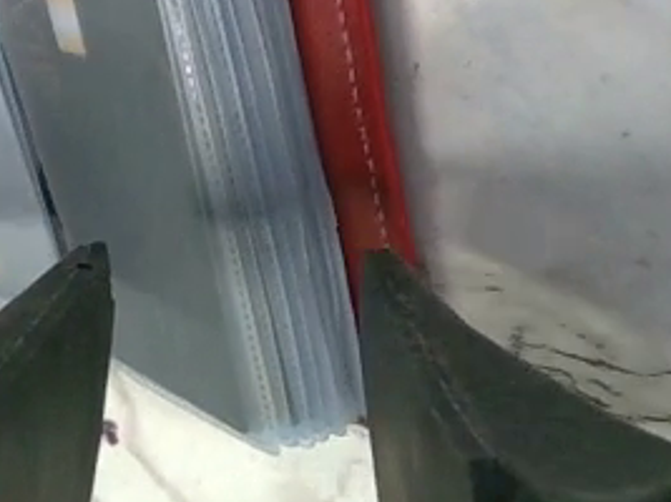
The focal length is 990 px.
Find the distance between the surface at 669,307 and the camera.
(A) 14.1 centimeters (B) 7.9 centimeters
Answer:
(A) 14.1 centimeters
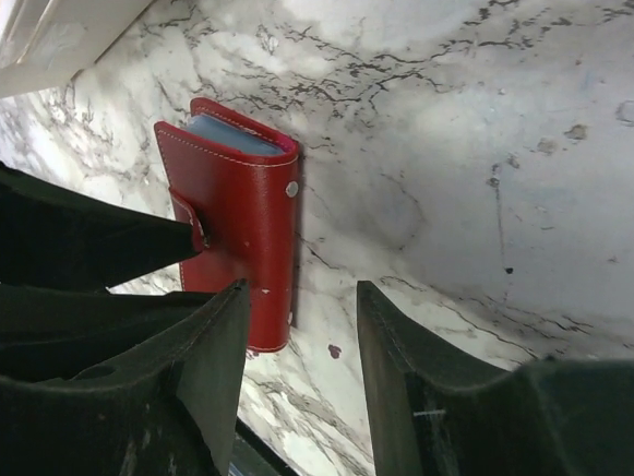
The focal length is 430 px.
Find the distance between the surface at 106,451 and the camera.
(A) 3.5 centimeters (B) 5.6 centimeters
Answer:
(B) 5.6 centimeters
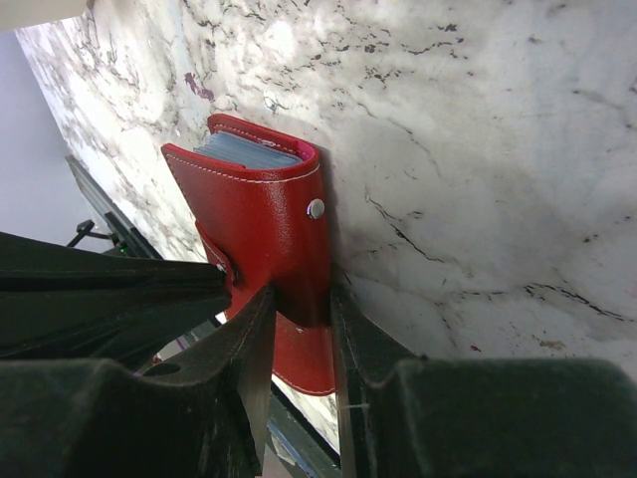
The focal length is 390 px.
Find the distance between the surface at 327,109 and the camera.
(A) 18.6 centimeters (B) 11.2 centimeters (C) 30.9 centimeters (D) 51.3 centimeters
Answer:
(B) 11.2 centimeters
